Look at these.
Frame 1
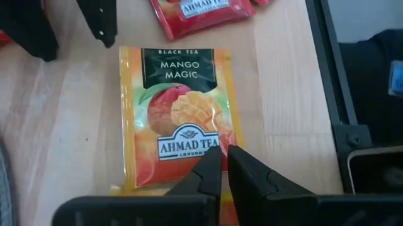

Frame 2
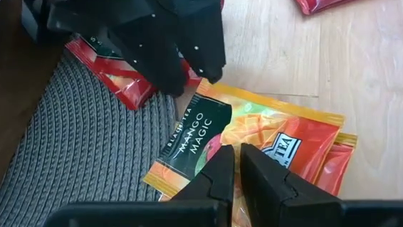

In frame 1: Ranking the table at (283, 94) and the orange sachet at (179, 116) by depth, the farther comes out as the table.
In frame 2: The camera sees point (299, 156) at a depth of nine centimetres.
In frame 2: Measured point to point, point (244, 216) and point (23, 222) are twelve centimetres apart.
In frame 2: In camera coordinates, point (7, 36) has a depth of fifteen centimetres.
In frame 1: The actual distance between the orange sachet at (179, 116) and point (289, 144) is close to six centimetres.
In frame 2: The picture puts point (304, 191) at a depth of six centimetres.
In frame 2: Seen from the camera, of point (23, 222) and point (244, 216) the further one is point (23, 222).
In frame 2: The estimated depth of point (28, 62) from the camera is sixteen centimetres.
